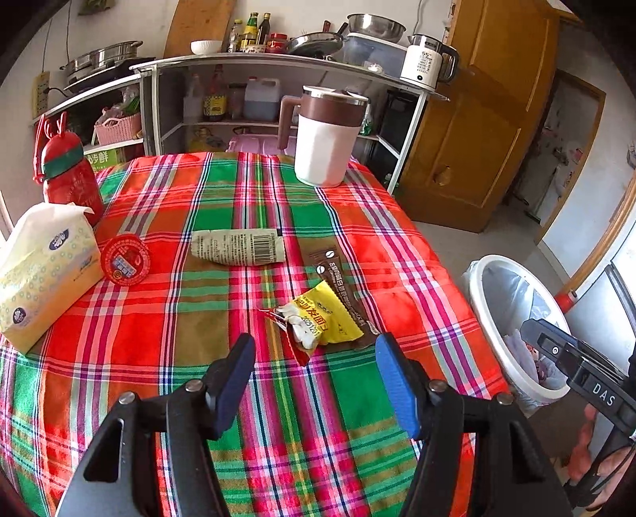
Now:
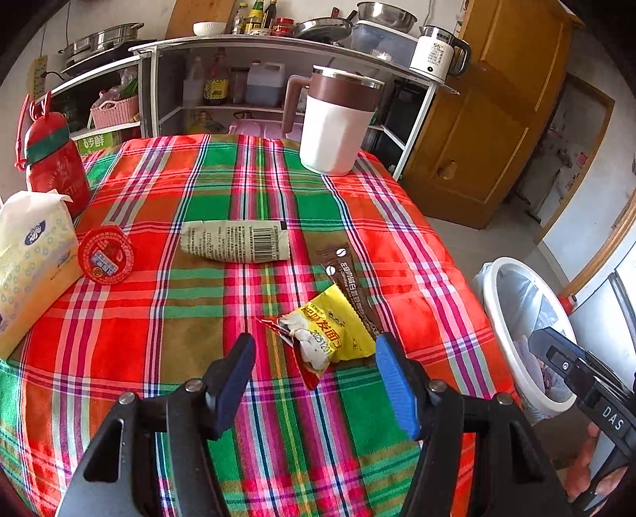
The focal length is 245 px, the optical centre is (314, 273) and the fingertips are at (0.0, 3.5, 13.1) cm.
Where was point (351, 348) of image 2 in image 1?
[337, 332]
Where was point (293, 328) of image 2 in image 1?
[287, 315]
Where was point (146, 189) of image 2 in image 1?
[157, 203]
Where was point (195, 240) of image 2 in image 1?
[204, 246]
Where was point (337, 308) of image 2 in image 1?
[325, 300]
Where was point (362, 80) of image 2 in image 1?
[347, 98]
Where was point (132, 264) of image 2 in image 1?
[149, 268]
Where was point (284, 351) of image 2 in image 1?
[281, 338]
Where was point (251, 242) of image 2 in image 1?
[251, 248]
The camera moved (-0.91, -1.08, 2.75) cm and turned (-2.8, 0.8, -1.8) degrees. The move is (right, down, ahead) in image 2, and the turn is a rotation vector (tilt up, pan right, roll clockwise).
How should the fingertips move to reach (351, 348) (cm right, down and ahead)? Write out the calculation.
Same point in image 1: (337, 332)
Lens distortion: small
Without the rotation = (337, 332) rotated by (2.8, -0.8, 1.8) degrees = (332, 320)
Parallax in y = 320 - 348 = -28 px
Pixels from centre = 320 - 273 = 47 px
Depth = (focal length · move down - pixels from centre · move ahead) / parallax = (245 · (-1.08) - 47 · 2.75) / (-28) = (-264.6 - 129.25) / (-28) = -393.85 / (-28) = 14.1 cm
Right of the camera ≈ 2.2 cm
Down from the camera ≈ 4.5 cm
Offset = (right, down, depth) - fingertips = (2.2, 4.5, 14.1) - (0.0, 3.5, 13.1) = (2.2, 1.0, 1.0) cm
Would the fingertips close on that exact spot? maybe
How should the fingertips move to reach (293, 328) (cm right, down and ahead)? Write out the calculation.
Same point in image 1: (287, 315)
Lens distortion: small
Without the rotation = (287, 315) rotated by (2.8, -0.8, 1.8) degrees = (283, 302)
Parallax in y = 302 - 328 = -26 px
Pixels from centre = 302 - 273 = 29 px
Depth = (focal length · move down - pixels from centre · move ahead) / parallax = (245 · (-1.08) - 29 · 2.75) / (-26) = (-264.6 - 79.75) / (-26) = -344.35 / (-26) = 13.2 cm
Right of the camera = (x - centre x) · depth / focal length = (293 - 314) · 13.2 / 245 = -1.1 cm
Down from the camera = (y - centre y) · depth / focal length = (328 - 273) · 13.2 / 245 = 3.0 cm
Offset = (right, down, depth) - fingertips = (-1.1, 3.0, 13.2) - (0.0, 3.5, 13.1) = (-1.1, -0.5, 0.1) cm
Would the fingertips close on that exact spot? yes
